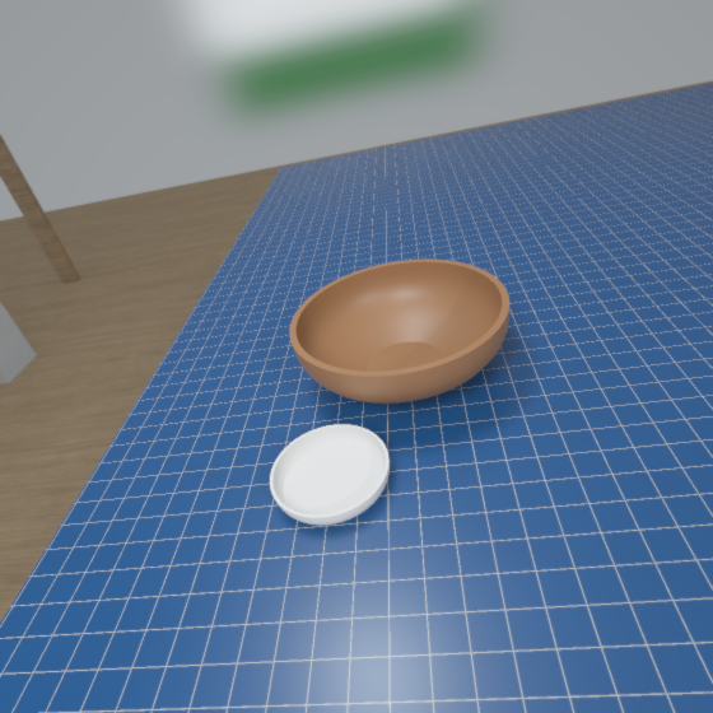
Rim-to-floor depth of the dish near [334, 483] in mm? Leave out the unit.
11
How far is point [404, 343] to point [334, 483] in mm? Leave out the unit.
149
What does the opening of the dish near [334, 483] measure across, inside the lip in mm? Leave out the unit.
69
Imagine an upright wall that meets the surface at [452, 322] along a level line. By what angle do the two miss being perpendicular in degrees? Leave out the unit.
31
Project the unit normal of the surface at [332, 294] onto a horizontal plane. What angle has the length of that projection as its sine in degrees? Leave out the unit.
84
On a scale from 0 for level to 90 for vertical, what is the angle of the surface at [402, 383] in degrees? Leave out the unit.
85
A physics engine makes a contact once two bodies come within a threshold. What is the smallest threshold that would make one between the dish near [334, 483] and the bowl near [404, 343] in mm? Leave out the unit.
17
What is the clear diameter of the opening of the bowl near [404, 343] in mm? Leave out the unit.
148
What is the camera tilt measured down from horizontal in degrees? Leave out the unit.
34
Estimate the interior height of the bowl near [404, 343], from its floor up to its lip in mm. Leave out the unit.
50
